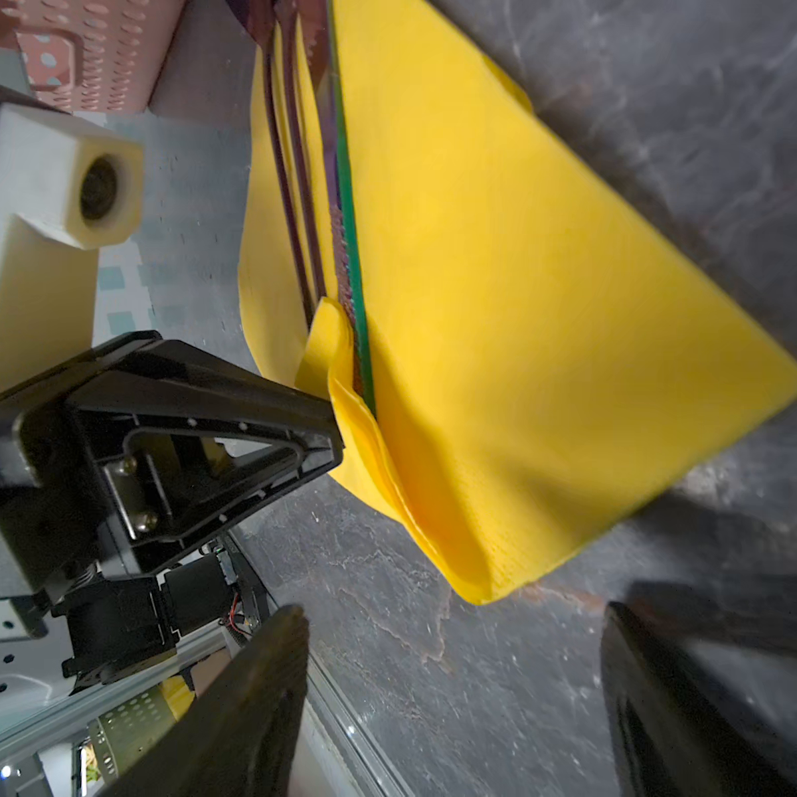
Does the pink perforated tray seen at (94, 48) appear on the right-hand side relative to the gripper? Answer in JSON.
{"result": false}
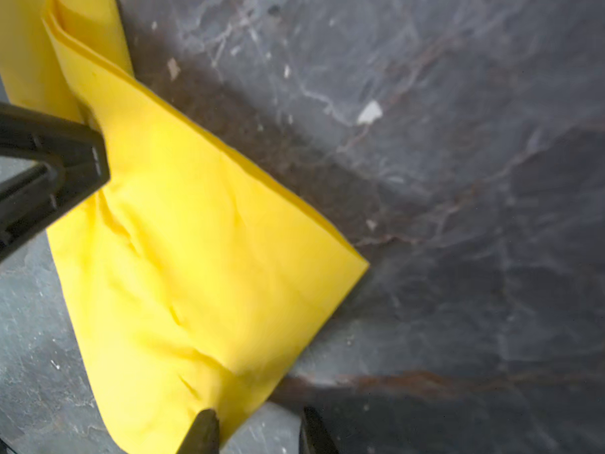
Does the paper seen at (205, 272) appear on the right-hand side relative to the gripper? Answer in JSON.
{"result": false}
